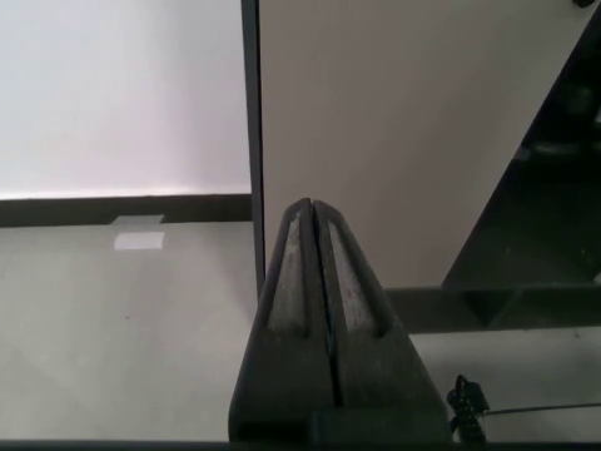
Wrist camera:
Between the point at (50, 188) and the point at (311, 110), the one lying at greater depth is the point at (50, 188).
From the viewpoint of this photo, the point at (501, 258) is 41.7cm away.
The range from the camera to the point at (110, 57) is 43.5cm.
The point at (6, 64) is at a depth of 43.2cm.
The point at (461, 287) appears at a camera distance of 45.1cm.
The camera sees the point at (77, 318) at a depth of 50.8cm.
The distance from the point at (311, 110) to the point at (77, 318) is 42.8cm.
